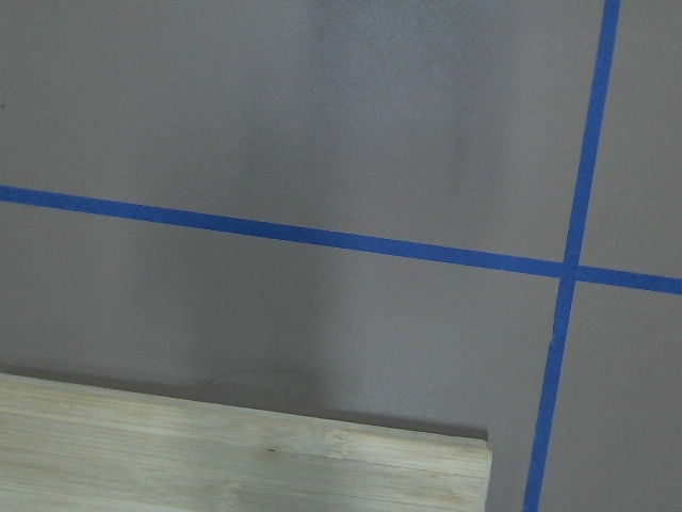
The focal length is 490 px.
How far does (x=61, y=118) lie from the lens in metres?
0.320

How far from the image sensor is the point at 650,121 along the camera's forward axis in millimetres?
311

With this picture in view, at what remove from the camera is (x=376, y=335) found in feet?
1.051

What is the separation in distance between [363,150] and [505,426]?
20.0cm

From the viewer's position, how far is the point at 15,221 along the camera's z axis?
1.061 feet

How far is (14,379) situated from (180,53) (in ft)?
0.770

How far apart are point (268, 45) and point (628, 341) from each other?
29.9 cm

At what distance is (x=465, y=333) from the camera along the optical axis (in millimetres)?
319

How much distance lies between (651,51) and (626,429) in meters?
0.242

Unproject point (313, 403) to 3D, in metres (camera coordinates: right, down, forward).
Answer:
(-0.019, 0.098, 0.323)

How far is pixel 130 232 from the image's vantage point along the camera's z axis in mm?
322

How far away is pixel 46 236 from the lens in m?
0.323

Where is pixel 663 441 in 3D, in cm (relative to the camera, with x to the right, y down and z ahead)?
(20.8, 12.1, 31.8)

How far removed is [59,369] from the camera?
326 mm

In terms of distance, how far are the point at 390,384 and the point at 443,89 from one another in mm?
193

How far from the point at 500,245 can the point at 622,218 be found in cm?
7.9

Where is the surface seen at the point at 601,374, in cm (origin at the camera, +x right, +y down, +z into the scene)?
(16.7, 7.8, 31.8)

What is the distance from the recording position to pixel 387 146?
31.6cm
